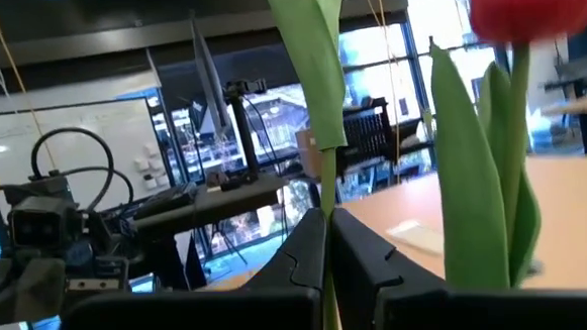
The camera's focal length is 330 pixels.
Q: Is the camera closer to pixel column 216, row 5 than to pixel column 28, row 271?
A: No
Q: Distance of pixel column 316, row 215 from camera < 16 centimeters?
A: Yes
Q: Need depth of pixel column 376, row 215 from the camera. Tell me briefly.
A: Roughly 88.7 centimeters from the viewpoint.
Q: Give me the depth of pixel column 38, row 14. Tell me briefly.
A: The camera is 270.3 centimeters from pixel column 38, row 14.
Q: Guess how far pixel column 284, row 17 is from the lens. Tell me briefly.
A: It's 10.4 centimeters away.
Q: depth from camera for pixel column 3, row 254
Tell me briefly.
A: 32.7 centimeters or so.
Q: Estimate, in the real 3D scene, the distance from pixel column 3, row 254 to pixel column 284, row 17. Tell me briefly.
A: Somewhere around 38.7 centimeters.
